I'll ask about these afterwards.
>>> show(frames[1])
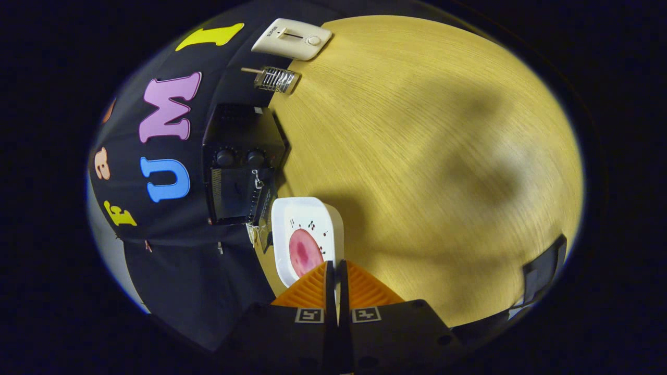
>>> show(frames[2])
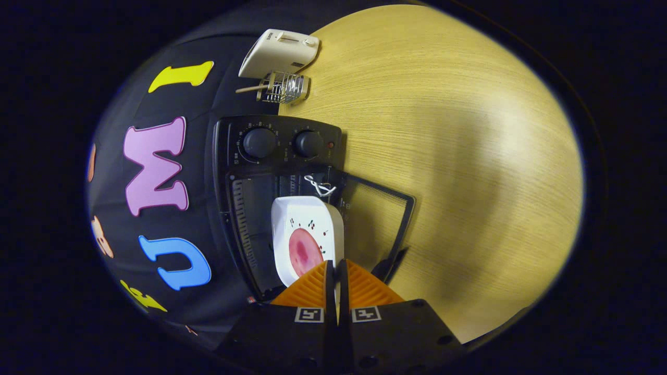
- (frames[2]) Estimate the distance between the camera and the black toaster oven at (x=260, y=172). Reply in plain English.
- 6.8 inches.
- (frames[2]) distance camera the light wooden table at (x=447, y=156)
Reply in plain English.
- Around 6.5 inches.
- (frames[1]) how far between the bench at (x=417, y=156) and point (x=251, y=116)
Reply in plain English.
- It's about 15.5 inches.
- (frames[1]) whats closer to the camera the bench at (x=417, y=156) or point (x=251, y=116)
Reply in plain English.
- Going with the bench at (x=417, y=156).
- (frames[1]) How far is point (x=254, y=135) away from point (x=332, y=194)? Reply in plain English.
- Looks like 8.5 inches.
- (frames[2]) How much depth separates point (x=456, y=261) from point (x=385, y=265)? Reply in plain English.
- Around 2.2 inches, I think.
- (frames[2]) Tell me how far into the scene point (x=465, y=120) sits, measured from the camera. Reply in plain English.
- Roughly 5.3 inches.
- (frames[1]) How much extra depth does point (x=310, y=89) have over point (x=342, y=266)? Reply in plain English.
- Depth difference is 6.3 inches.
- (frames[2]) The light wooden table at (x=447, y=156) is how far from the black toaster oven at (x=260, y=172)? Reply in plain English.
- Just about 8.4 inches.
